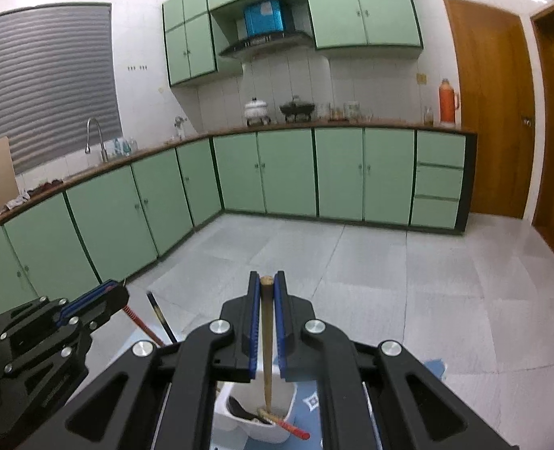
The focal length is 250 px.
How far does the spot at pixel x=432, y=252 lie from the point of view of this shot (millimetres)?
Depth: 1396 millimetres.
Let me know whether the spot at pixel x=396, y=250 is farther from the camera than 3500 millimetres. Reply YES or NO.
NO
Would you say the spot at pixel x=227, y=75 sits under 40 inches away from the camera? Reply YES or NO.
NO
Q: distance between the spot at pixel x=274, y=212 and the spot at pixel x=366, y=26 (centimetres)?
Just about 168.0 centimetres.
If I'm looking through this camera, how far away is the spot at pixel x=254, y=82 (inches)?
Roughly 84.9 inches.
